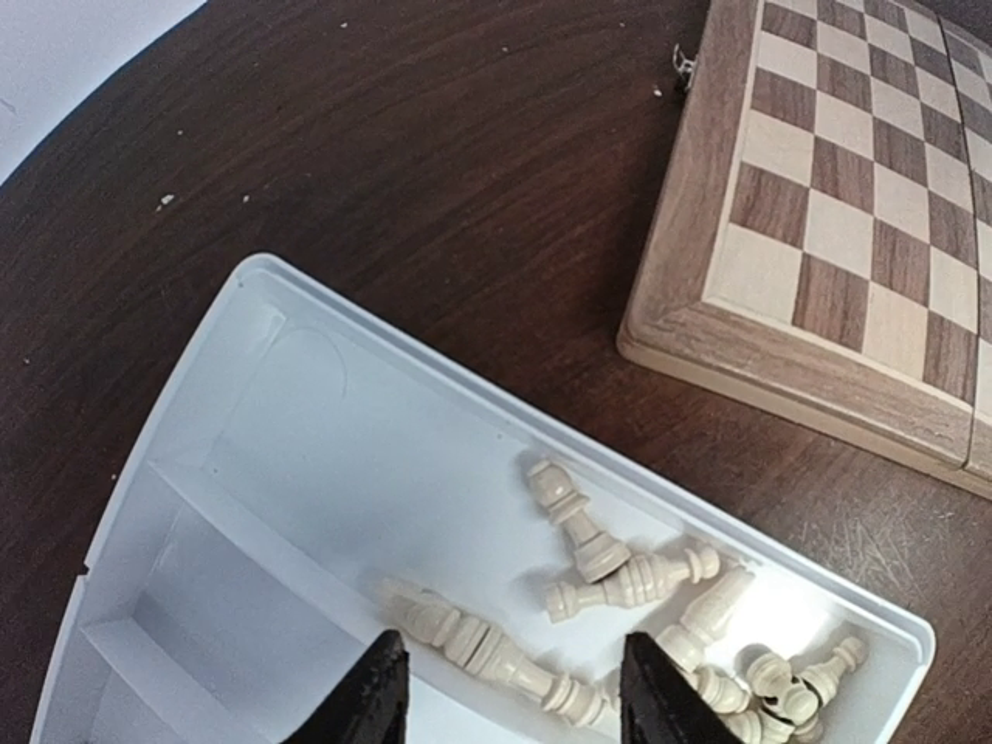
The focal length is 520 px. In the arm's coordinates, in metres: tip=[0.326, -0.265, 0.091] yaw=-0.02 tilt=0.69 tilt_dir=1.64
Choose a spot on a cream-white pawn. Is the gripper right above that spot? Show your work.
Cream-white pawn: pixel (600, 554)
Where the gripper would land: (531, 602)
Gap right in the picture ≈ 0.022 m
Gap up in the picture ≈ 0.017 m
Picture right, in the arm's axes = (cos(yaw), sin(yaw)) = (cos(-0.02), sin(-0.02)) = (1.000, -0.020)
Picture up, in the arm's axes = (-sin(yaw), cos(yaw)) = (0.020, 1.000)
Move = gap right × picture right + gap up × picture up = 0.022 × (1.000, -0.020) + 0.017 × (0.020, 1.000) = (0.022, 0.017) m
New position = tip + move = (0.326, -0.265) + (0.022, 0.017) = (0.348, -0.248) m
Distance to move = √(0.022² + 0.017²) = 0.028 m
Lined up (within 0.02 m)? 0.028 ≥ 0.02, so no
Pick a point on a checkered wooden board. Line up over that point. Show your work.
Checkered wooden board: pixel (845, 248)
Where the gripper would land: (531, 602)
Gap right in the picture ≈ 0.120 m
Gap up in the picture ≈ 0.120 m
Picture right, in the arm's axes = (cos(yaw), sin(yaw)) = (cos(-0.02), sin(-0.02)) = (1.000, -0.020)
Picture up, in the arm's axes = (-sin(yaw), cos(yaw)) = (0.020, 1.000)
Move = gap right × picture right + gap up × picture up = 0.120 × (1.000, -0.020) + 0.120 × (0.020, 1.000) = (0.122, 0.118) m
New position = tip + move = (0.326, -0.265) + (0.122, 0.118) = (0.448, -0.147) m
Distance to move = √(0.122² + 0.118²) = 0.170 m
Lined up before the move (within 0.02 m)? 0.170 ≥ 0.02, so no
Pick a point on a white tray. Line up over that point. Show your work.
White tray: pixel (318, 456)
Where the gripper would land: (531, 602)
Gap right in the picture ≈ -0.078 m
Gap up in the picture ≈ 0.048 m
Picture right, in the arm's axes = (cos(yaw), sin(yaw)) = (cos(-0.02), sin(-0.02)) = (1.000, -0.020)
Picture up, in the arm's axes = (-sin(yaw), cos(yaw)) = (0.020, 1.000)
Move = gap right × picture right + gap up × picture up = -0.078 × (1.000, -0.020) + 0.048 × (0.020, 1.000) = (-0.077, 0.050) m
New position = tip + move = (0.326, -0.265) + (-0.077, 0.050) = (0.249, -0.215) m
Distance to move = √((-0.077)² + 0.050²) = 0.092 m
Lined up before the move (within 0.02 m)? 0.092 ≥ 0.02, so no
